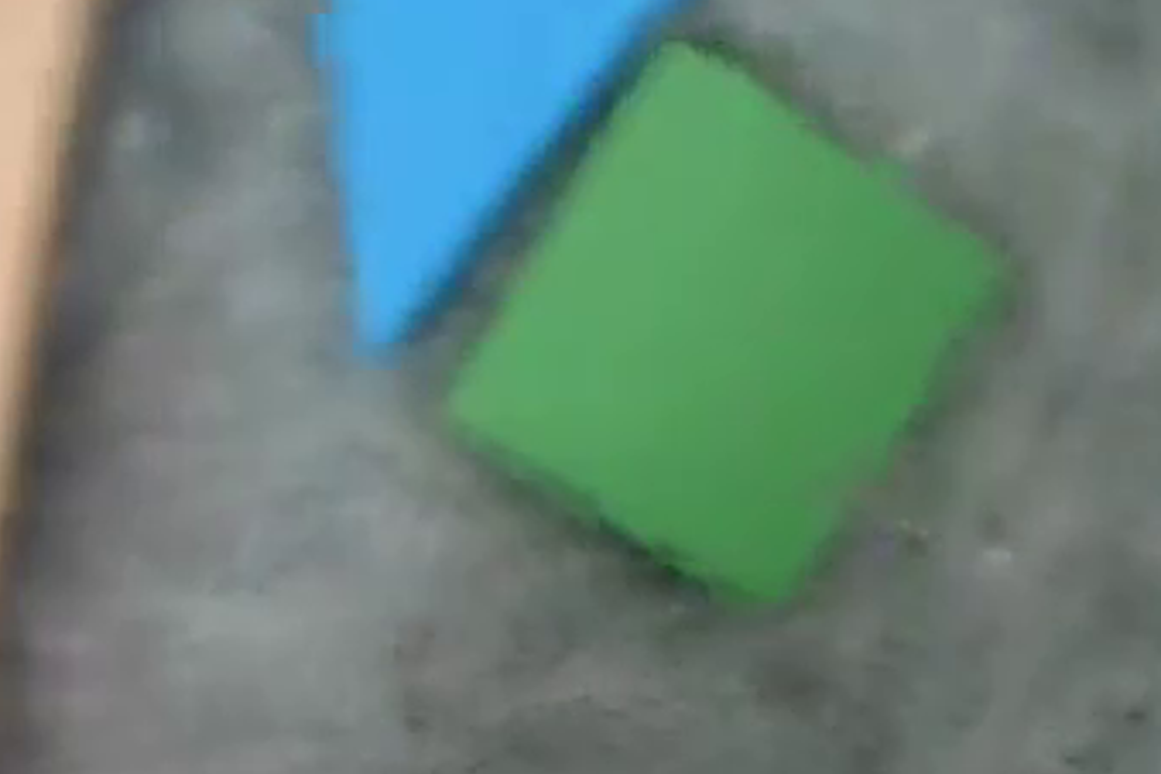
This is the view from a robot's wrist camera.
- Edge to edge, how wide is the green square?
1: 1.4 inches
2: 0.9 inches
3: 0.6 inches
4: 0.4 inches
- 1: 1.4 inches
